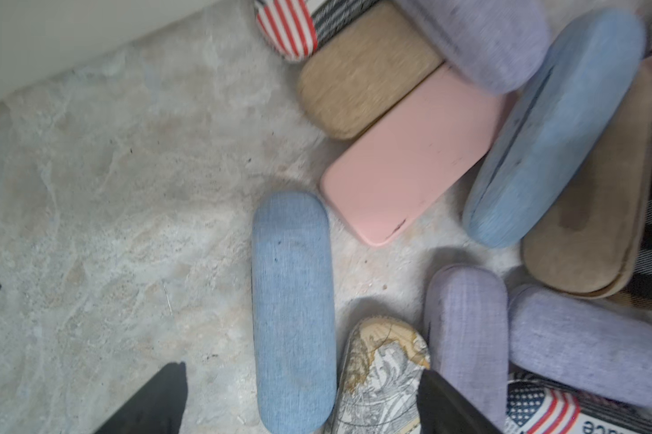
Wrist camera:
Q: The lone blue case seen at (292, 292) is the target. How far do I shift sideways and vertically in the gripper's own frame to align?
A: 9 millimeters left, 57 millimeters down
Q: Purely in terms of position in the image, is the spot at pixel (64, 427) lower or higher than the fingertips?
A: lower
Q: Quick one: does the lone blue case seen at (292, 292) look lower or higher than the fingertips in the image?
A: higher
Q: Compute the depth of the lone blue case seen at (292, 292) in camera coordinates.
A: approximately 205 millimeters
